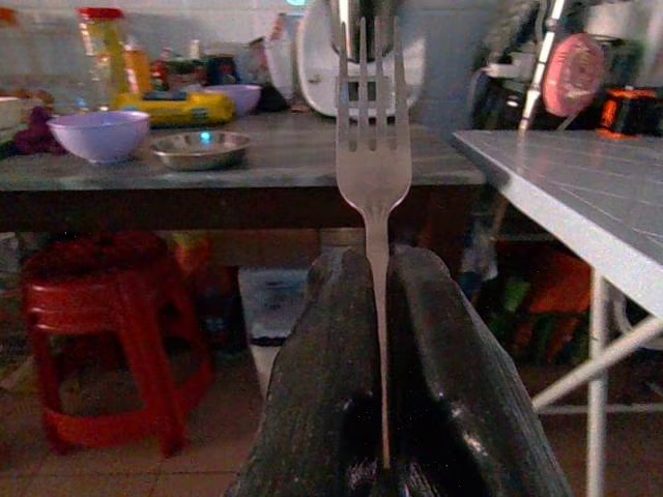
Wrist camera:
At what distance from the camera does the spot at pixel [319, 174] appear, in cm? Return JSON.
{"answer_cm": 60.6}
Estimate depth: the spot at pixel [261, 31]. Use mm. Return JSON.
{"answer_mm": 1134}
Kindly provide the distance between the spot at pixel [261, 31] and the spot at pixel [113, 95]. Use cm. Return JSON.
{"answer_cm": 43.3}
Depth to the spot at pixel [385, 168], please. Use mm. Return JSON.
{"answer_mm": 124}
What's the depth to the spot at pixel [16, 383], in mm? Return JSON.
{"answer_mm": 1167}
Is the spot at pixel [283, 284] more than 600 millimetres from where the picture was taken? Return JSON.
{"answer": true}
